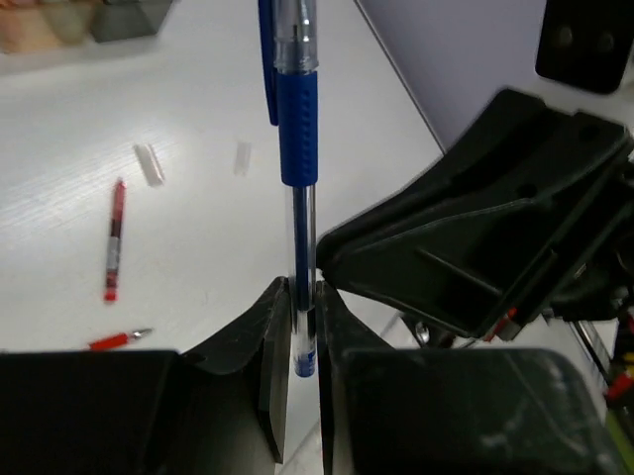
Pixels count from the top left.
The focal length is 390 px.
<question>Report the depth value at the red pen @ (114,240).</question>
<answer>35.5 centimeters from the camera.</answer>
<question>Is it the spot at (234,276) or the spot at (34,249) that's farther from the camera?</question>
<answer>The spot at (234,276) is further.</answer>
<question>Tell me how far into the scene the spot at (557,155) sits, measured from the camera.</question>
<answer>The camera is 14.6 centimeters from the spot at (557,155).</answer>
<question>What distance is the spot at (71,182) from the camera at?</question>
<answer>35.1 centimeters, roughly.</answer>
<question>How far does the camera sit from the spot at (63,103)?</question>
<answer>Around 36.2 centimeters.</answer>
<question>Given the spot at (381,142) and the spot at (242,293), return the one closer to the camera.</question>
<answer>the spot at (242,293)</answer>
